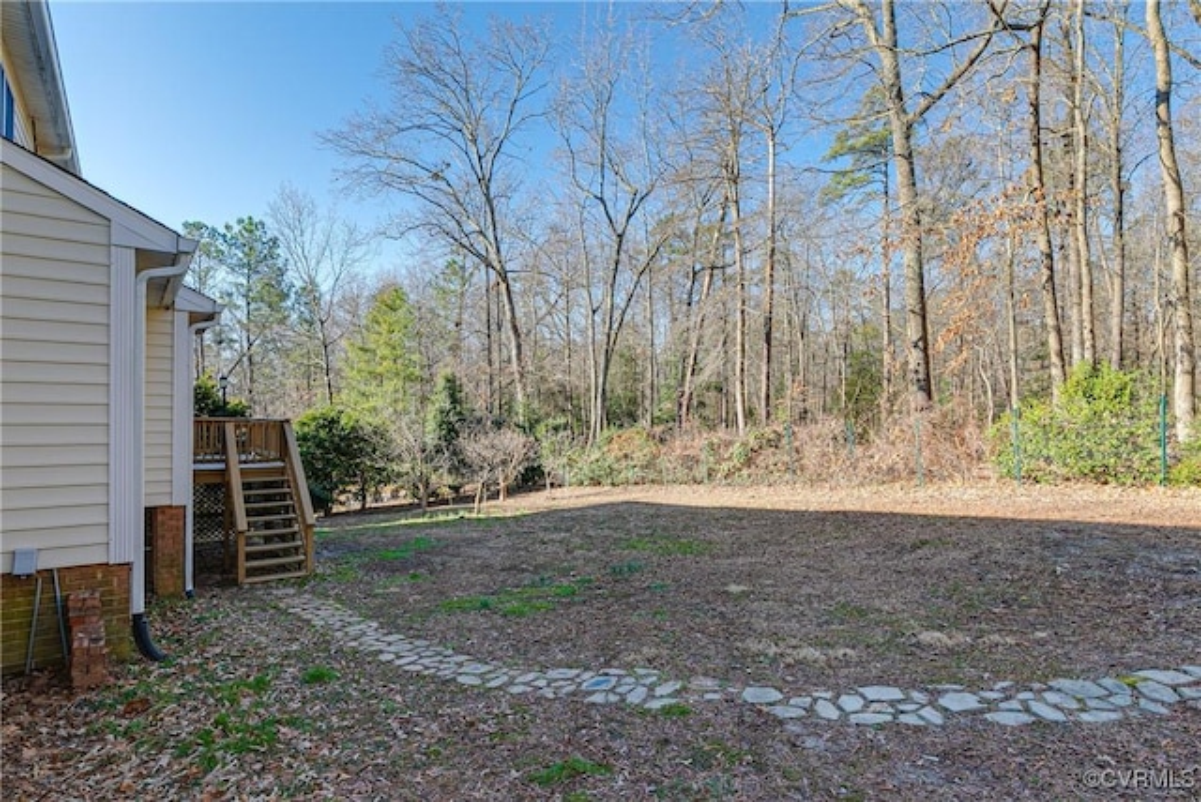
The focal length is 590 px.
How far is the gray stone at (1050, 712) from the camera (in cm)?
290.5
